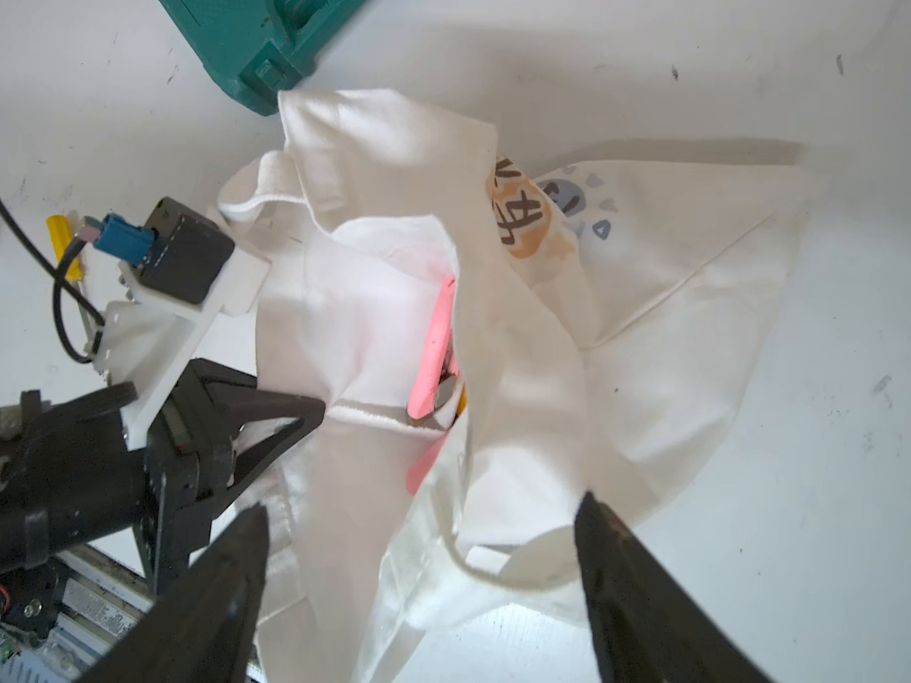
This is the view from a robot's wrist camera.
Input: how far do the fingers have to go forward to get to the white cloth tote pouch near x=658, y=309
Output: 16.0 cm
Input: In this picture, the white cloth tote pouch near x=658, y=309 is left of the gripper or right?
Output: Right
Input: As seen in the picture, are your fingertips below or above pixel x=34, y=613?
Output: Above
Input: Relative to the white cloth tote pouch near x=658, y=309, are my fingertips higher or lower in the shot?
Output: Lower
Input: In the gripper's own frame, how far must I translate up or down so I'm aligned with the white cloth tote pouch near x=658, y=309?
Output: Down by 3.6 cm
